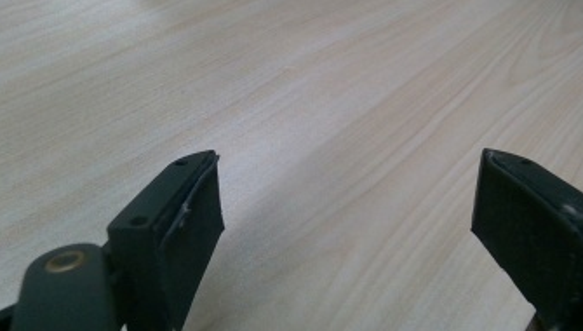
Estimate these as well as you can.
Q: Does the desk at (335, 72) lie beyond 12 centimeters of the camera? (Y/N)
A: Y
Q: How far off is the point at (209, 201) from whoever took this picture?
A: 9.3 centimeters
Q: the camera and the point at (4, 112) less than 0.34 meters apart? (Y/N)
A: Y
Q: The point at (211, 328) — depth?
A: 12.5 centimeters
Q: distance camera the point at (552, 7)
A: 24.9 centimeters
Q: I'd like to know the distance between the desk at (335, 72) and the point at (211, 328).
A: 12.2 centimeters
